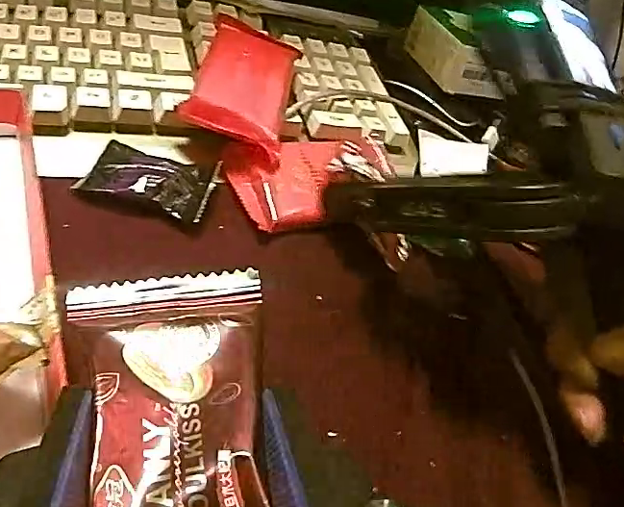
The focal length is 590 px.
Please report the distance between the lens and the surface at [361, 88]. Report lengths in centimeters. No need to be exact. 41 cm
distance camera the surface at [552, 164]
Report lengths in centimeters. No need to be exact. 20 cm
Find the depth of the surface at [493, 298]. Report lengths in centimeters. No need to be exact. 34 cm
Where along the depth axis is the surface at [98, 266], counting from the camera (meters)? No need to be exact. 0.25 m
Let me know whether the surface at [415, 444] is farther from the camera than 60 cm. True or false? false
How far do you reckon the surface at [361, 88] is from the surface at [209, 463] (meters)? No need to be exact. 0.34 m
